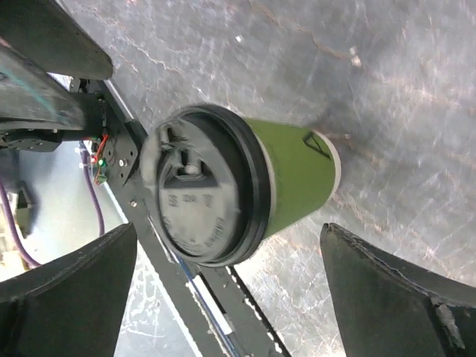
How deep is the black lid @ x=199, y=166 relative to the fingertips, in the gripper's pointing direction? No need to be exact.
4 cm from the fingertips.
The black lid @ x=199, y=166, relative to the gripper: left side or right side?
Left, judging by the image.
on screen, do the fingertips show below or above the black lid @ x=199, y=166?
In the picture, the fingertips are below the black lid @ x=199, y=166.
